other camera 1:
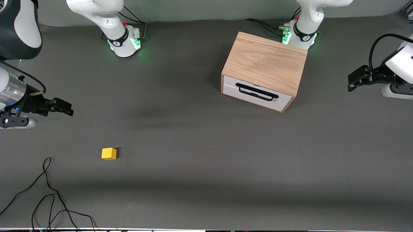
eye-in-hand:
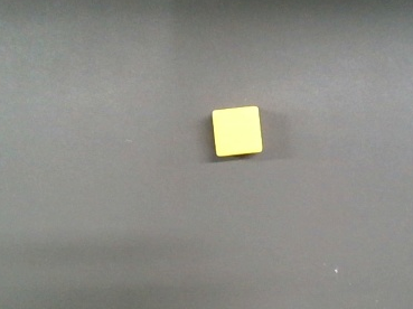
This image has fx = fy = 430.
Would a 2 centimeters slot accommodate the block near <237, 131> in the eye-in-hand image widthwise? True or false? False.
